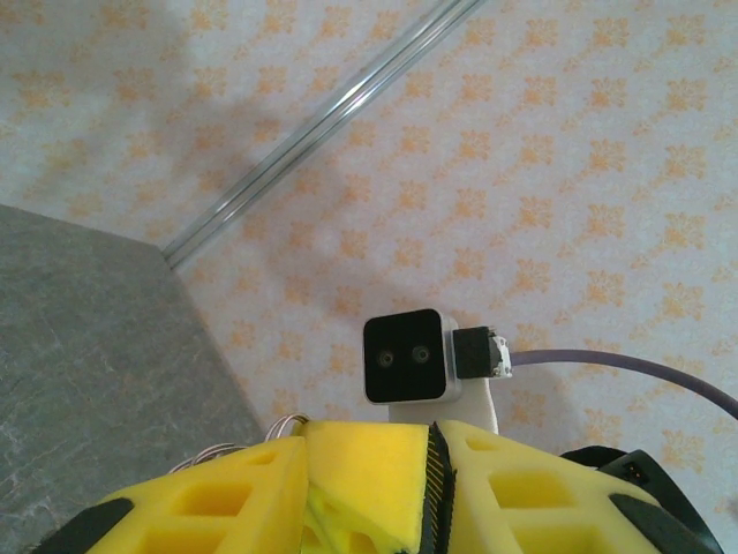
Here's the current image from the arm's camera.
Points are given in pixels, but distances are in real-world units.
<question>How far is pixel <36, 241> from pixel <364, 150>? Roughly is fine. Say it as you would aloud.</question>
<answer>Forty-nine centimetres</answer>
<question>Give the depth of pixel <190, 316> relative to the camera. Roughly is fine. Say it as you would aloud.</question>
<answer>Seventy-four centimetres</answer>
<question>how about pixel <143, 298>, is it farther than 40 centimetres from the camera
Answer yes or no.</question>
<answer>Yes</answer>
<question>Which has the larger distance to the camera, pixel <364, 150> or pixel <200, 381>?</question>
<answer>Pixel <364, 150></answer>
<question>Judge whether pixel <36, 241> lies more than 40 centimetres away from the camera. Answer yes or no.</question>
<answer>Yes</answer>
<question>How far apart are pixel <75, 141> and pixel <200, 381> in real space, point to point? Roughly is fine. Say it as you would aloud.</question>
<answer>Thirty-five centimetres</answer>
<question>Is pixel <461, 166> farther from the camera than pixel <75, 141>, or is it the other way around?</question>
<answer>Pixel <461, 166></answer>
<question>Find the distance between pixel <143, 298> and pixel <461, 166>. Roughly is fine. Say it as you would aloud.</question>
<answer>Fifty-two centimetres</answer>
